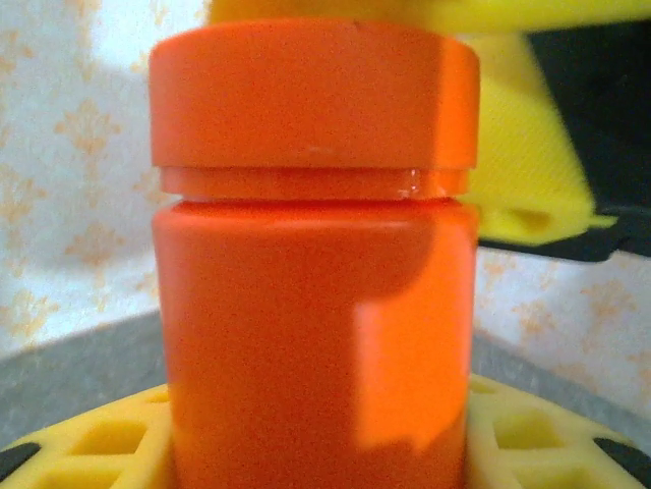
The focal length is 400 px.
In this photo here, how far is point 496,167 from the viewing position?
8.2cm

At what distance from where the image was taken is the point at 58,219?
39.8 centimetres

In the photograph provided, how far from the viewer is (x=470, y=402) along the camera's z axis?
72 mm

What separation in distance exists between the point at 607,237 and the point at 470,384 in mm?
38

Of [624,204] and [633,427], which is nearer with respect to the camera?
[624,204]

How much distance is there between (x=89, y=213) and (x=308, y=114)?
44.3 centimetres

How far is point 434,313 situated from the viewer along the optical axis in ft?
0.179

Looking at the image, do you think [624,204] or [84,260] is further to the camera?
[84,260]

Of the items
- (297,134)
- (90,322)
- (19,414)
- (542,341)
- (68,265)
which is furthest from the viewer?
(542,341)

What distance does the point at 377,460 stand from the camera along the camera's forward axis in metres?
0.055

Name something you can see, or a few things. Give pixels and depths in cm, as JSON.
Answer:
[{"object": "orange cylindrical bottle", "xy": [305, 307], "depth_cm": 5.0}]

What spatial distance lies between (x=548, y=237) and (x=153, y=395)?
85mm

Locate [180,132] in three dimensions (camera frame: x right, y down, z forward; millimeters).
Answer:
(-18, -15, 52)

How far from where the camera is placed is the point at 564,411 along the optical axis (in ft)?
0.221

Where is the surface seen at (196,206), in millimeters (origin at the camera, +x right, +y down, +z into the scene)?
(-17, -5, 54)

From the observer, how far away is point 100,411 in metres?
0.071

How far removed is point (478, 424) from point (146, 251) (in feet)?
1.569

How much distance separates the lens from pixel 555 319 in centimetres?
54.1
